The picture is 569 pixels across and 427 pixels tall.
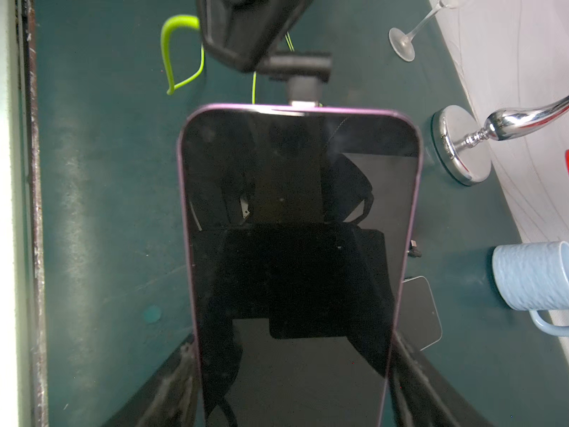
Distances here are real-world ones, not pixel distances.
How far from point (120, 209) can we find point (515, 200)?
0.72 meters

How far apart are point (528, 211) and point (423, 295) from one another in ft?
1.32

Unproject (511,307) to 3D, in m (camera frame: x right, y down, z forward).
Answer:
(0.380, 0.147, 0.395)

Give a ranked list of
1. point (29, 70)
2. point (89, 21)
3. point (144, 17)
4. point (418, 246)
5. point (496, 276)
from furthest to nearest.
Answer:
1. point (496, 276)
2. point (418, 246)
3. point (144, 17)
4. point (89, 21)
5. point (29, 70)

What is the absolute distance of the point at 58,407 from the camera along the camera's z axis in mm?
146

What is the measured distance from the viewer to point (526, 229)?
50.8 cm

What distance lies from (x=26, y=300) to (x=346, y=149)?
20.5 centimetres

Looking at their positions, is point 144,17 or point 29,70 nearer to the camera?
point 29,70

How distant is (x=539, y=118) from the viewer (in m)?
0.35

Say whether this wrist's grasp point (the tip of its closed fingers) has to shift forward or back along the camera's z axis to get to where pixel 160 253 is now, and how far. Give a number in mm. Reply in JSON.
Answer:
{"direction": "forward", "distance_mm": 94}

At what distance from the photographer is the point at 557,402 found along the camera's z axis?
0.41 meters

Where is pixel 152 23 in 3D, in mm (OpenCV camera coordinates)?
(-131, -175, 234)

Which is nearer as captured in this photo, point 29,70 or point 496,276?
point 29,70

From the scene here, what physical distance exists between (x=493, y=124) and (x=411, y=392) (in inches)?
19.36

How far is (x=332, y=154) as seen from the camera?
0.08 meters

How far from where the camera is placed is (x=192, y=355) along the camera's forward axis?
0.09 metres

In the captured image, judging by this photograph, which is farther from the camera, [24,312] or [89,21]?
[89,21]

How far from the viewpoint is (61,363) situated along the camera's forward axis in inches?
5.95

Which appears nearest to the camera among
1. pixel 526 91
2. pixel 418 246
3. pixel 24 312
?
pixel 24 312

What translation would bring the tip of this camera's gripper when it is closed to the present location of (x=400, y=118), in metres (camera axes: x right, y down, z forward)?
(0.035, -0.078, -0.019)

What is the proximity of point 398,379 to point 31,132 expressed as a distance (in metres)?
0.26

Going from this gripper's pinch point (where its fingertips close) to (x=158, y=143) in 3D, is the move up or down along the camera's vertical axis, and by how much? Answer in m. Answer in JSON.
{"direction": "up", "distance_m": 0.106}

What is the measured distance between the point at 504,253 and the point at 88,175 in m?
0.58

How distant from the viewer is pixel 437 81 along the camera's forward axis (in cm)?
51.4

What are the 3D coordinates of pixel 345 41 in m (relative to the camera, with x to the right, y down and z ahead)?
(0.100, -0.262, 0.384)

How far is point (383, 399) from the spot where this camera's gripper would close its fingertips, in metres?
0.04

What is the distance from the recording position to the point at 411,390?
0.07 m
